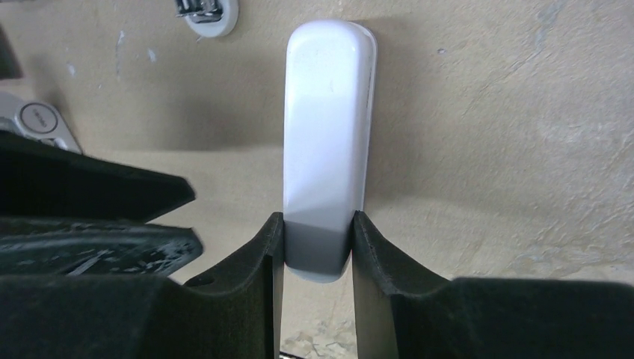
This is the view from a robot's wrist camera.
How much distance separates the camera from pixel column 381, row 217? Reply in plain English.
Around 174 mm.
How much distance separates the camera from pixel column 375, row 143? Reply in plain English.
Around 157 mm.
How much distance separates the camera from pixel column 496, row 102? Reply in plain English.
Around 131 mm.
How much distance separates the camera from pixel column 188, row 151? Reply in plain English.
Around 202 mm.
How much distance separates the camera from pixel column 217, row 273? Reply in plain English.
Around 76 mm.
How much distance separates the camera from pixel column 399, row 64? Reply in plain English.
Around 137 mm.
